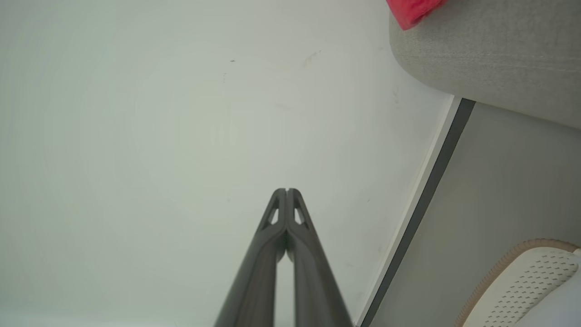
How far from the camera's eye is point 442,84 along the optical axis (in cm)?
29.1

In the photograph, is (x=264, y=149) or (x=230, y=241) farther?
(x=230, y=241)

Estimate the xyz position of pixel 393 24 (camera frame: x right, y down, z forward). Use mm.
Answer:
(159, -239, 324)

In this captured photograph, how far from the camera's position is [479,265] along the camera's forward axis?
0.501 meters

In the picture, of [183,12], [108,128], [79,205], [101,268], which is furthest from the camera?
[101,268]

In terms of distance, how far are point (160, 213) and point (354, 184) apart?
0.576 meters

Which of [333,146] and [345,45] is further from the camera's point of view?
[333,146]

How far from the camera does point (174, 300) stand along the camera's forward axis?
2.765 ft

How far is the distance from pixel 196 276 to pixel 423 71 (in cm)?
86.0

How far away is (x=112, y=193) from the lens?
614 mm

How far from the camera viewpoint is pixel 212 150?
567 mm

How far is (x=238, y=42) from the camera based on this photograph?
0.458 metres

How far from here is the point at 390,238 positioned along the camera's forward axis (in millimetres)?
729

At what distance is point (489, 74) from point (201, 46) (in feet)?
1.611

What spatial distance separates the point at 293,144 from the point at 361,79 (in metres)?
0.218

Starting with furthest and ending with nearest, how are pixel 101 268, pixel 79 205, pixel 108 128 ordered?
1. pixel 101 268
2. pixel 79 205
3. pixel 108 128

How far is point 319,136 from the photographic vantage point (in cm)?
55.9

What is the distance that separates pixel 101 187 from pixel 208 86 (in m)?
0.424

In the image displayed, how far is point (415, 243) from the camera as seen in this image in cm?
73.3

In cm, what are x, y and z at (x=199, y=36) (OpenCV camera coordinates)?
(-18.3, -30.3, 45.0)

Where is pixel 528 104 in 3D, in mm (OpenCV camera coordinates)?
(221, -72, 190)

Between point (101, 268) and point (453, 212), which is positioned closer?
point (453, 212)
